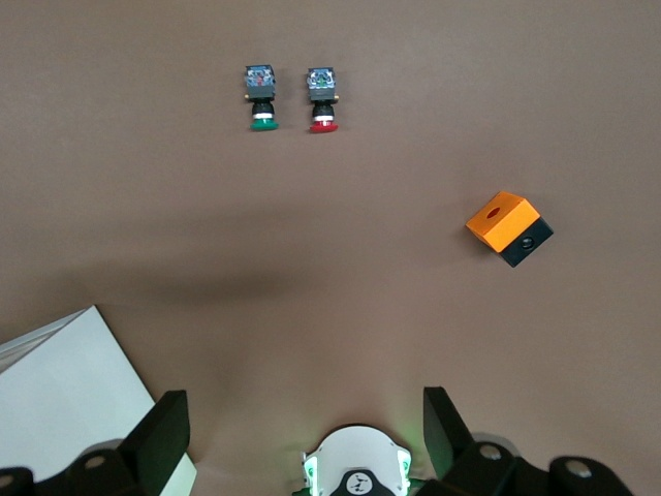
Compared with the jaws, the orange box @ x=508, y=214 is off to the right.
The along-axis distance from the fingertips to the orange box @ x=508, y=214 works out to 14.3 in.
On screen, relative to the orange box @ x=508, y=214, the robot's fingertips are lower.
